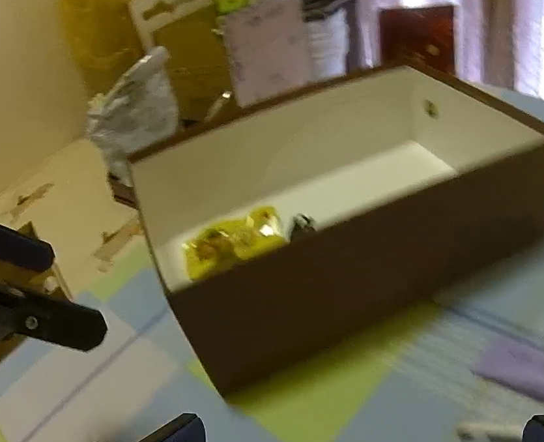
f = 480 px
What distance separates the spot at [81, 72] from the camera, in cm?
about 163.8 cm
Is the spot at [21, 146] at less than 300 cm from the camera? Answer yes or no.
yes
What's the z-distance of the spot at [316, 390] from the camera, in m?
about 0.333 m
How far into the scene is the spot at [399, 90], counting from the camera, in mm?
about 547 mm
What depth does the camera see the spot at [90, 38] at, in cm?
about 149.3 cm
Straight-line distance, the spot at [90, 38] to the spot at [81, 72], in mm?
about 181 mm
